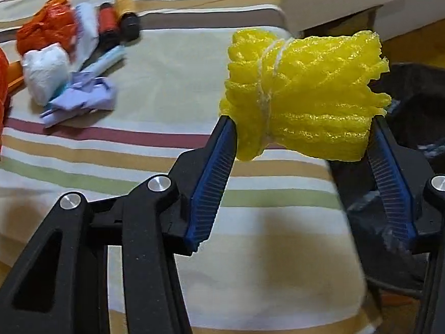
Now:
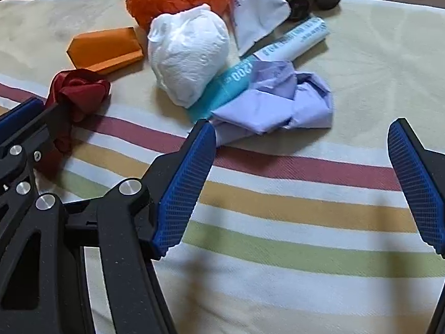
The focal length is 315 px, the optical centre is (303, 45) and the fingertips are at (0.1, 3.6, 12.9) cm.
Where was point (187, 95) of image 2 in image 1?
[41, 96]
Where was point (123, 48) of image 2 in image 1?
[16, 74]
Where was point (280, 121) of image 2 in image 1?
[79, 104]
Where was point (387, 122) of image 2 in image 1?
[149, 106]
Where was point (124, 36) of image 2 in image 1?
[16, 67]
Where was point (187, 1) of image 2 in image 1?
[47, 42]
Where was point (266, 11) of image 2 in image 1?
[89, 44]
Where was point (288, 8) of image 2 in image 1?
[97, 41]
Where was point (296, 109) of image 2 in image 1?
[89, 98]
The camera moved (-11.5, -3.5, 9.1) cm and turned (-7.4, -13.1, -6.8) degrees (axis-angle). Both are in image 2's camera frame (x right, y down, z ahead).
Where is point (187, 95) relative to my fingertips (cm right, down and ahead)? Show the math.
In image 1: (41, 96)
Lens distortion: too large to triangulate
Depth by eye ~ 15.6 cm
Right of the camera ~ -6.1 cm
Down from the camera ~ 2.6 cm
Offset = (right, down, depth) - fingertips = (-6.1, 2.6, 15.6) - (0.1, 3.6, 12.9) = (-6.2, -1.0, 2.7) cm
Between the fingers? no
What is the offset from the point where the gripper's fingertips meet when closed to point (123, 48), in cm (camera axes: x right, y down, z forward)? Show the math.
In image 1: (16, 74)
Lens distortion: noticeable, but triangulation still works here
Without the rotation = (16, 74) rotated by (7.4, 13.1, 6.8) degrees = (127, 7)
Disparity in y = 7 - 48 = -41 px
Pixels from centre = 7 - 45 = -38 px
Depth = (focal length * move down - pixels from centre * move ahead) / disparity = (315 * (-3.5) - (-38) * 9.1) / (-41) = (-1102.5 - (-345.8)) / (-41) = -756.7 / (-41) = 18.5 cm
Right of the camera ~ -12.0 cm
Down from the camera ~ 0.2 cm
Offset = (right, down, depth) - fingertips = (-12.0, 0.2, 18.5) - (0.1, 3.6, 12.9) = (-12.1, -3.4, 5.6) cm
Between the fingers? no
